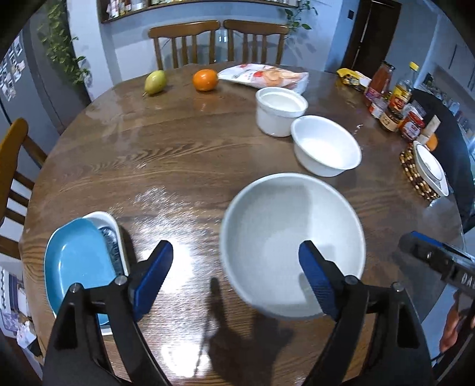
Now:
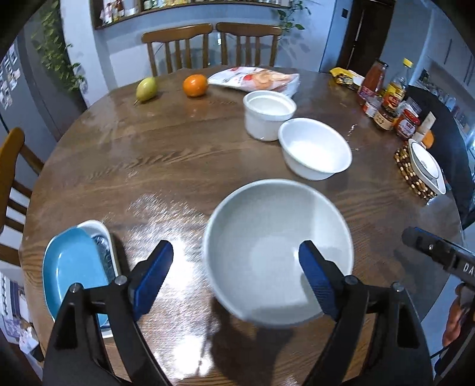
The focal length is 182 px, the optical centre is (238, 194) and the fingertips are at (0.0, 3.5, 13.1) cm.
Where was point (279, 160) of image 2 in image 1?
[290, 156]
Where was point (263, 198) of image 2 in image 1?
[278, 192]
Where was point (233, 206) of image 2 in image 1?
[248, 200]
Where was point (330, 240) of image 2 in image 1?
[344, 236]
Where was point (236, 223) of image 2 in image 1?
[251, 217]
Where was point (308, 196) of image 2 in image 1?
[323, 192]
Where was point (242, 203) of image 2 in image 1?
[257, 197]
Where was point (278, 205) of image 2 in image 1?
[293, 200]
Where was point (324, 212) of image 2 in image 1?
[337, 208]
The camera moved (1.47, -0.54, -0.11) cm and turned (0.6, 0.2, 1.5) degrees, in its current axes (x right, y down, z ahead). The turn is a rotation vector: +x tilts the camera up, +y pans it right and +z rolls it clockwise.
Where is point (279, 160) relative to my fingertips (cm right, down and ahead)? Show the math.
In image 1: (290, 156)
Lens distortion: small
Without the rotation = (290, 156) rotated by (-0.6, -0.2, -1.5) degrees = (288, 157)
Disparity in x = 288 - 279 = 9 px, too small to triangulate
Depth ≈ 28.0 cm
Right of the camera ≈ 6.5 cm
Down from the camera ≈ -5.3 cm
Offset = (right, down, depth) - fingertips = (6.5, -5.3, 28.0) - (0.0, 3.5, 13.1) = (6.5, -8.8, 14.9) cm
Between the fingers? no
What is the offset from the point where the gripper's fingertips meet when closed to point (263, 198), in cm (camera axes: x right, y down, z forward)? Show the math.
In image 1: (278, 192)
Lens distortion: small
Without the rotation = (278, 192) rotated by (-0.6, -0.2, -1.5) degrees = (277, 193)
Disparity in x = 277 - 263 = 14 px
Pixels from centre = 277 - 238 = 39 px
Depth = (focal length * move right - pixels from centre * move ahead) / disparity = (182 * 1.47 - 39 * (-0.11)) / 14 = (267.54 - (-4.29)) / 14 = 271.83 / 14 = 19.4 cm
Right of the camera = (x - centre x) * depth / focal length = (263 - 238) * 19.4 / 182 = 2.7 cm
Down from the camera = (y - centre y) * depth / focal length = (198 - 194) * 19.4 / 182 = 0.4 cm
Offset = (right, down, depth) - fingertips = (2.7, 0.4, 19.4) - (0.0, 3.5, 13.1) = (2.7, -3.1, 6.3) cm
Between the fingers? no
